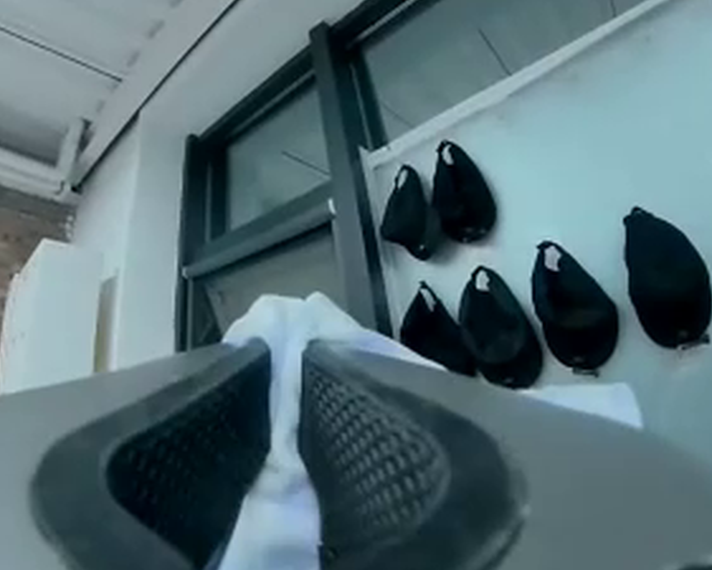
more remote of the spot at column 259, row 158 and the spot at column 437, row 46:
the spot at column 259, row 158
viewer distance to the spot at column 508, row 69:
96.0 cm
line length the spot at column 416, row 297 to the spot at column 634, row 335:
48.1 cm
